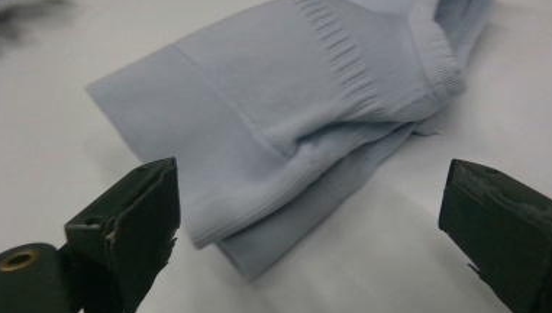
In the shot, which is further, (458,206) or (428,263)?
(428,263)

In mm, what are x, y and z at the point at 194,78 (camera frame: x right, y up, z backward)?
(-41, 39, -160)

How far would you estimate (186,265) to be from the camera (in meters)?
0.143

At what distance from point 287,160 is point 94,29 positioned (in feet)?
1.033

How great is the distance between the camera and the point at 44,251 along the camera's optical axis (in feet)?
0.199

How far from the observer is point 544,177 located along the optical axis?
153mm

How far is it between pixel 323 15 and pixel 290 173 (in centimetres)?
8.2

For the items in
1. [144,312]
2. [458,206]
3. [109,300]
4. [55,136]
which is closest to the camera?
[109,300]

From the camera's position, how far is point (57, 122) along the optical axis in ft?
0.756

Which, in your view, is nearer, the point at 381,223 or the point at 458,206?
the point at 458,206

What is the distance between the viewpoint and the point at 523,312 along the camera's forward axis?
0.217ft

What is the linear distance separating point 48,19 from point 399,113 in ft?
1.408

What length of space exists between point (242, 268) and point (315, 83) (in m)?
0.087

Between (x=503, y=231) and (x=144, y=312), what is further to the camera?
(x=144, y=312)

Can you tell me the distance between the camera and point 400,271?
0.427 ft

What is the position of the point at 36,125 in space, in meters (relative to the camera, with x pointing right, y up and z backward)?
(-0.176, 0.023, -0.231)

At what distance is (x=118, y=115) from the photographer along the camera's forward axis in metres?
0.166

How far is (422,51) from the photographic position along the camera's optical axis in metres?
0.145

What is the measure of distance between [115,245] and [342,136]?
0.347 ft

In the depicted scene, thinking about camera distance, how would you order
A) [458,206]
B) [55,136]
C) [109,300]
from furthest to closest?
[55,136]
[458,206]
[109,300]

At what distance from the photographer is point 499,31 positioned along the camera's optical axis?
0.251m

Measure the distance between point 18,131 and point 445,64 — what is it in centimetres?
27.9

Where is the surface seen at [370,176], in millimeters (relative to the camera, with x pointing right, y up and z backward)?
(49, -10, -165)
